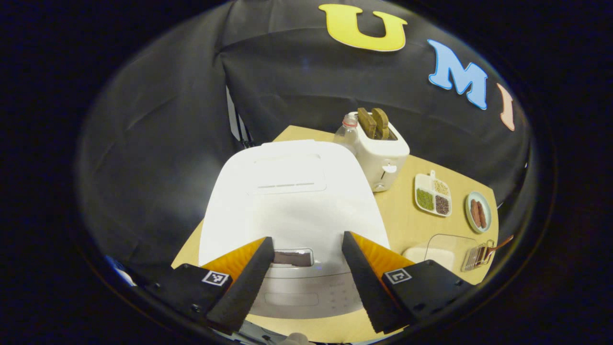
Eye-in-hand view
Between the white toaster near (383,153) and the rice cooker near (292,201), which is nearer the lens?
the rice cooker

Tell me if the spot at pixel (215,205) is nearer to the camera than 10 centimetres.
no

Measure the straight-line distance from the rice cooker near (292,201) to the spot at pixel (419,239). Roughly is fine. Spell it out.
thirty-eight centimetres

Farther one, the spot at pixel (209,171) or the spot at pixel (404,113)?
the spot at pixel (209,171)

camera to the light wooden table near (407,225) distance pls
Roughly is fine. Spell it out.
thirty-four centimetres

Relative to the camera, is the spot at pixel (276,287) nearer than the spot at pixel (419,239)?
yes

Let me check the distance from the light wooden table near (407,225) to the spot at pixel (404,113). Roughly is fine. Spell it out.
fifty-one centimetres

